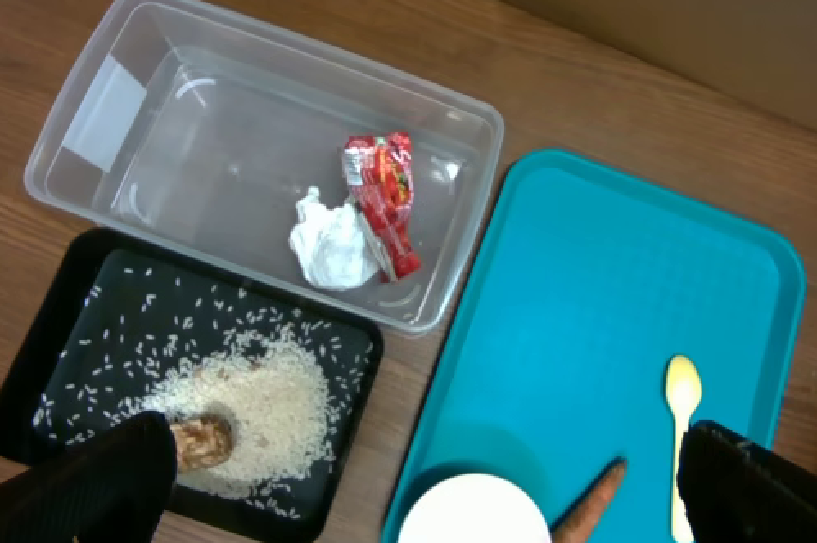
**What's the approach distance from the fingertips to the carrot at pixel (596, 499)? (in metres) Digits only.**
0.244

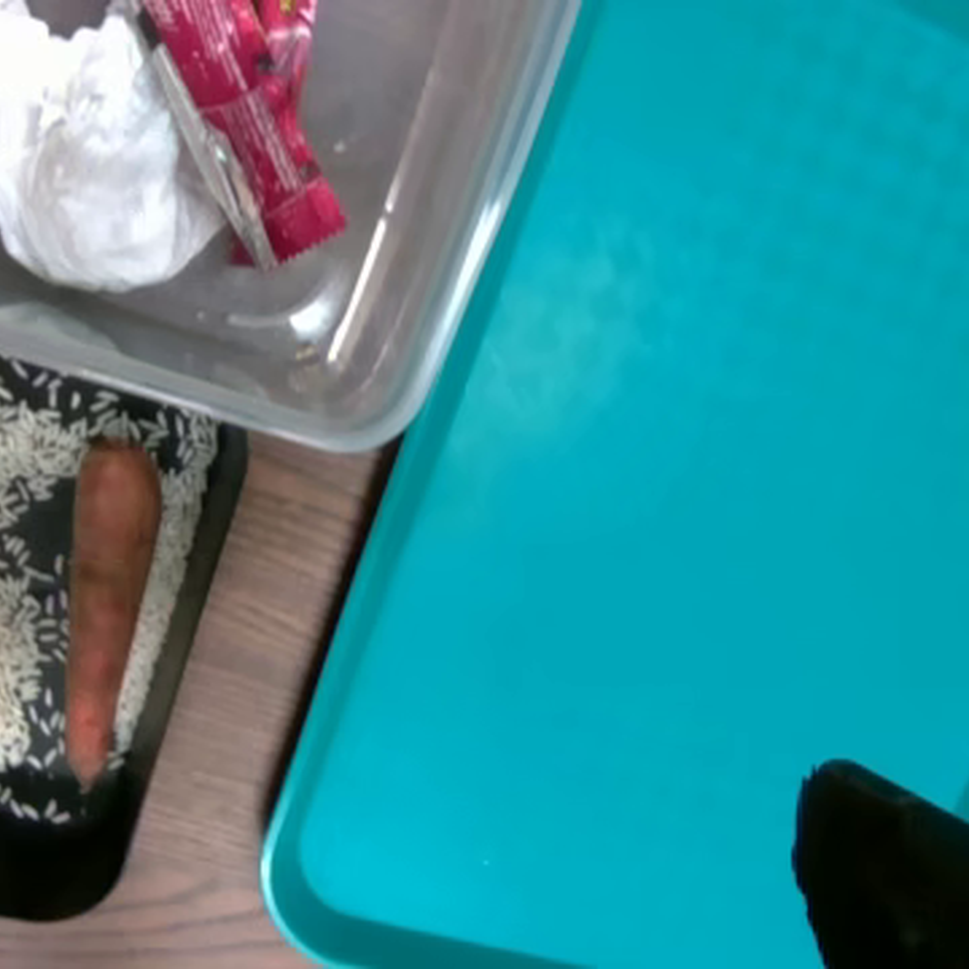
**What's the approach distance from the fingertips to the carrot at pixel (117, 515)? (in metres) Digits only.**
0.171

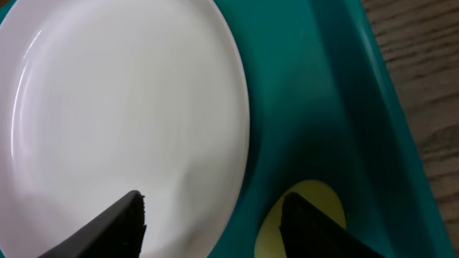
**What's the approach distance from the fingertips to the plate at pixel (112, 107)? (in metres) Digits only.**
0.068

